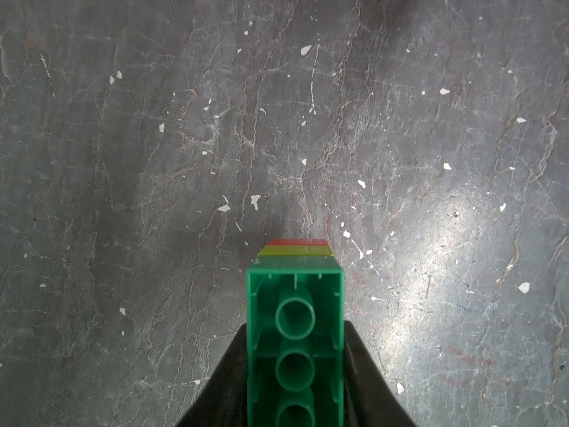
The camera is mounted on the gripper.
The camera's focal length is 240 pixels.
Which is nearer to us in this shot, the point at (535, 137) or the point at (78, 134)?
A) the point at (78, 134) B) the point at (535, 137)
B)
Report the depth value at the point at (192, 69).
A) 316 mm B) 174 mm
B)
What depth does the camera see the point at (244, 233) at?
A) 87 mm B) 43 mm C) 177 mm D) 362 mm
C)
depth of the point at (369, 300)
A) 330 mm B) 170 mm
B)
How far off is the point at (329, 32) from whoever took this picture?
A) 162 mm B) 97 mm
A)
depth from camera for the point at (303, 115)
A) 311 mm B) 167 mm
B)
